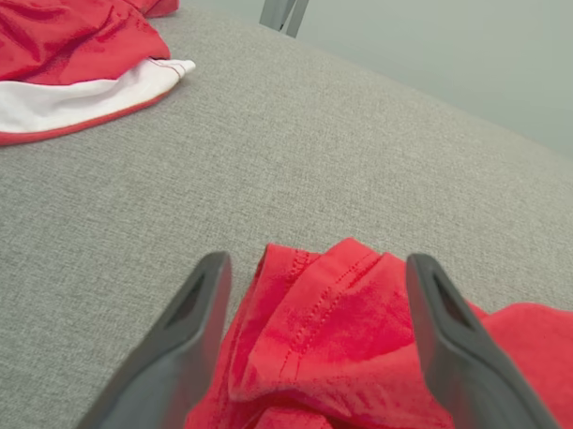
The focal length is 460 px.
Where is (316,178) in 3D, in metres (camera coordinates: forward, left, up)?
(0.263, -0.018, 0.021)

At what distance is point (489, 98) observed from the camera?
2.458ft

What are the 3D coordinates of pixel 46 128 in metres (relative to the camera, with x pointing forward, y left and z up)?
(0.228, 0.117, 0.042)

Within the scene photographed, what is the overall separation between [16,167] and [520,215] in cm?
30.1

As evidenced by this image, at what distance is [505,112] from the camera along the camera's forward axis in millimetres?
756

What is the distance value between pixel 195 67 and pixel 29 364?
0.726 feet

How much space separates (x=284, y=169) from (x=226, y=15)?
0.230 meters

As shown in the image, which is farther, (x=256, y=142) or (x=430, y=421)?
(x=256, y=142)

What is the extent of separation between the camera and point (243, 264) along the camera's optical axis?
8.19 inches

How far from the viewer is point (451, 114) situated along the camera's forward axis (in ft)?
1.398

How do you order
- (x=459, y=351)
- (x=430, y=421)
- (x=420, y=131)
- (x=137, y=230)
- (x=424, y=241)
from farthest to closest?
(x=420, y=131) → (x=424, y=241) → (x=137, y=230) → (x=430, y=421) → (x=459, y=351)

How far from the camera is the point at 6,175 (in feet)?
0.678

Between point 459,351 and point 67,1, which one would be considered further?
point 67,1

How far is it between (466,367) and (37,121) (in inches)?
8.96

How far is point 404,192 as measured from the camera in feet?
0.919

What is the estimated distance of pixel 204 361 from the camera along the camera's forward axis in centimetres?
8.0

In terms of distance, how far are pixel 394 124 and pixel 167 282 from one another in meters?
0.230

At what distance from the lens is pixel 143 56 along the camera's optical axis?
0.280 metres

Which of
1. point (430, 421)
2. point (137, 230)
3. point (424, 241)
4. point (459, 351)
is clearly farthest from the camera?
point (424, 241)

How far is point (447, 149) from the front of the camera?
350 millimetres

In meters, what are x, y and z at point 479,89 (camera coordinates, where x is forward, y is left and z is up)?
(0.743, -0.317, 0.206)

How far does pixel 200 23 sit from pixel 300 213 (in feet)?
0.745

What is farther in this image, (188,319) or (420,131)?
(420,131)
